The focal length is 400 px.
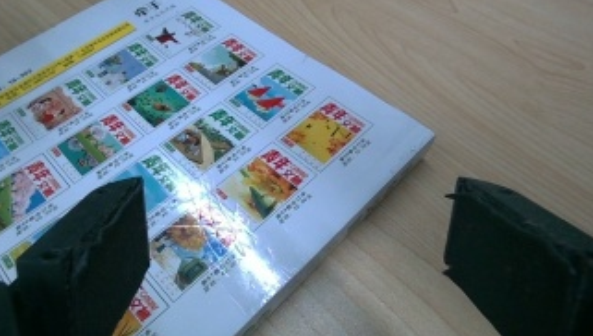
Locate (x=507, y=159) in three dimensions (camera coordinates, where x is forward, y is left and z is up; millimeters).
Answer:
(186, -93, 4)

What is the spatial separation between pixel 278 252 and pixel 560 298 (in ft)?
0.29

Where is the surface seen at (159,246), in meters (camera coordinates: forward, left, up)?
(0.139, 0.049, -0.028)

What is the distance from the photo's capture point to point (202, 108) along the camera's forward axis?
17.7 cm

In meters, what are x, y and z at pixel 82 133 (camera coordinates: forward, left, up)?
(0.167, 0.094, 0.015)

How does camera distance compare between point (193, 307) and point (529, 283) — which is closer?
point (529, 283)

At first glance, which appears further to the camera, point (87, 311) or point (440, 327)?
point (440, 327)

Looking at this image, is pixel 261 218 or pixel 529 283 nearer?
pixel 529 283

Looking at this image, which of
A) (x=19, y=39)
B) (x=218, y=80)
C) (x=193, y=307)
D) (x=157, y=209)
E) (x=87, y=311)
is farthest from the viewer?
(x=19, y=39)

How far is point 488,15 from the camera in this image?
249 millimetres

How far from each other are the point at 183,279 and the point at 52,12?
0.22 meters

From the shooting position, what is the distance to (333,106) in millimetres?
179

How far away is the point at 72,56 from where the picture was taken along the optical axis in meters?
0.20

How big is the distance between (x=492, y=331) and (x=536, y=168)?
0.258 feet

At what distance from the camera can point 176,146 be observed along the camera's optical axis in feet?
0.54

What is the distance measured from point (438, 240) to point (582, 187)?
69mm

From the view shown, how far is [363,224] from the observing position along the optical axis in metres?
0.17

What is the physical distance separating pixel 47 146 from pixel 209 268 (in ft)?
0.30

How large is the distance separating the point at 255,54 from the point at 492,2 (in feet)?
0.52

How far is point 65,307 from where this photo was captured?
0.06 metres

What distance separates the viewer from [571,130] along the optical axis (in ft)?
0.65

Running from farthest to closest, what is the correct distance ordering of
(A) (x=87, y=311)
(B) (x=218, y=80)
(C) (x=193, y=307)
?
(B) (x=218, y=80), (C) (x=193, y=307), (A) (x=87, y=311)

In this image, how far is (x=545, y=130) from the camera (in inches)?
7.76
